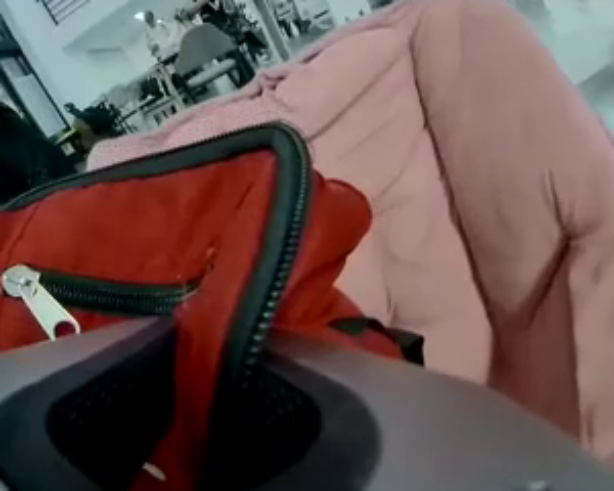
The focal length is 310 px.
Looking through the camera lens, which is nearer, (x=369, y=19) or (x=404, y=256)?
(x=369, y=19)

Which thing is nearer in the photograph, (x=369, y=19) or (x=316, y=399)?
(x=316, y=399)

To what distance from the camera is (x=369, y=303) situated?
1.412ft

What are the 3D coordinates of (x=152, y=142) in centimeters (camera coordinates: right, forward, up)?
(-22.6, 40.4, 15.2)

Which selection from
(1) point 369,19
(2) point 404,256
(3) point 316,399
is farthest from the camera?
(2) point 404,256

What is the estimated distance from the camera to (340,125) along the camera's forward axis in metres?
0.348

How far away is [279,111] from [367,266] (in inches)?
8.85

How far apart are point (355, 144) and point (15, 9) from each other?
21.109 ft

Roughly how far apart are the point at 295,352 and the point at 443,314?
0.354m

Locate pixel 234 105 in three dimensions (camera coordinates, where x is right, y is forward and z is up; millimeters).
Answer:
(-87, 371, 182)

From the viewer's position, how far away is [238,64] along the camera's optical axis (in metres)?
2.091

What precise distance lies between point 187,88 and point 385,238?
2098mm

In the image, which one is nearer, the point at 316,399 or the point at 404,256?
the point at 316,399

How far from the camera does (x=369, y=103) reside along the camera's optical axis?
0.343m

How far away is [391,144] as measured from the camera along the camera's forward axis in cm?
36.9

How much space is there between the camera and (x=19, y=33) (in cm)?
284.3

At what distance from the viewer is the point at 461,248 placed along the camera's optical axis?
396 millimetres

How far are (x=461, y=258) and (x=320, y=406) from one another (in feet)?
1.216

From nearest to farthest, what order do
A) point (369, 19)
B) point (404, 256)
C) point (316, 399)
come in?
point (316, 399)
point (369, 19)
point (404, 256)

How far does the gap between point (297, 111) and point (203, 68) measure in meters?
2.019

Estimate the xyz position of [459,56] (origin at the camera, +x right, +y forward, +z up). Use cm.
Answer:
(18.5, 31.5, 19.5)

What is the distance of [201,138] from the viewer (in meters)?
0.374

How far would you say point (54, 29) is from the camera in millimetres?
3359
